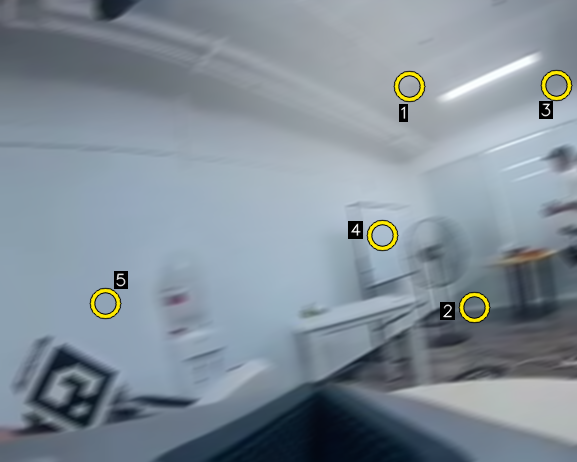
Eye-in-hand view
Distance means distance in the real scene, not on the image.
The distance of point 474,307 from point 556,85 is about 3.57 m.
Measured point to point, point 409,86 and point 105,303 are 4.58 m apart.
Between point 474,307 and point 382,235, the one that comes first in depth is point 382,235.
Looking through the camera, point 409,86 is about 3.95 m away.
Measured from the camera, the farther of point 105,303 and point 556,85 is point 556,85.
